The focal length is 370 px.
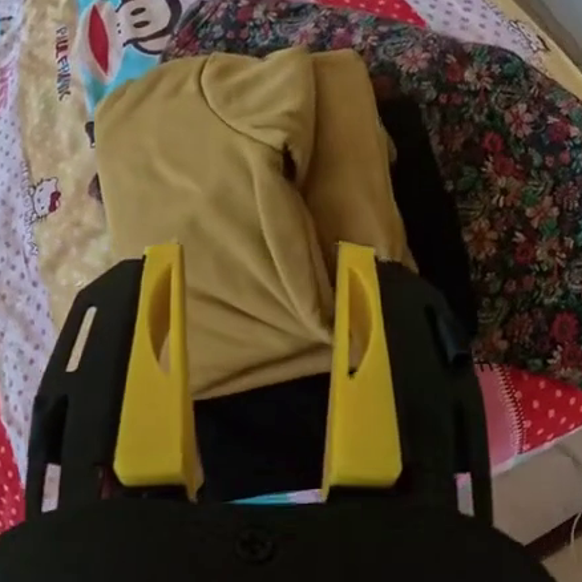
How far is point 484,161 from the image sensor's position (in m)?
0.295

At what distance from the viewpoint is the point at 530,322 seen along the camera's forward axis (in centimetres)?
28.8

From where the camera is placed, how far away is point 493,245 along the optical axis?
294 mm

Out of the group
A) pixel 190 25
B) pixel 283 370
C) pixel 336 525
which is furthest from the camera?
pixel 190 25

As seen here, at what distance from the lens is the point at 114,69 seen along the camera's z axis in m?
0.392

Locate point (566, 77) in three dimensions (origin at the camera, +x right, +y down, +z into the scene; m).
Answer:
(0.338, -0.242, 0.331)

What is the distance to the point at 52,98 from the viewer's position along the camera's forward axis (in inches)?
15.58

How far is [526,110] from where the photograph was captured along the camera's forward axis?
0.934 ft

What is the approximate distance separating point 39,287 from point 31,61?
1.196 ft

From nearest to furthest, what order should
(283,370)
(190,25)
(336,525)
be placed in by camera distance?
(336,525) < (283,370) < (190,25)

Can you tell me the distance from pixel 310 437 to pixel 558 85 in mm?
406

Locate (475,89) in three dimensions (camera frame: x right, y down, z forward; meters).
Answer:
(0.175, -0.181, 0.292)

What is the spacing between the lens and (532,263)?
28.5 centimetres

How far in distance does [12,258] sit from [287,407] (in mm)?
370

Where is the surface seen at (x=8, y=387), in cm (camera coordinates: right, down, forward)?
(-32.8, 12.1, 35.3)

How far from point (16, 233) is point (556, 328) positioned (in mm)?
583

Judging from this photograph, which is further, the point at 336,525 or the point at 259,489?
the point at 259,489

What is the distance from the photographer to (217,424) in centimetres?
29.4

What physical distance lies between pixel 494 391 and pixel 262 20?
448 millimetres

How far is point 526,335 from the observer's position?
0.290m

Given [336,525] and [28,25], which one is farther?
[28,25]

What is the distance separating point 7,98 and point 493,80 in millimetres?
632

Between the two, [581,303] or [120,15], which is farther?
[120,15]
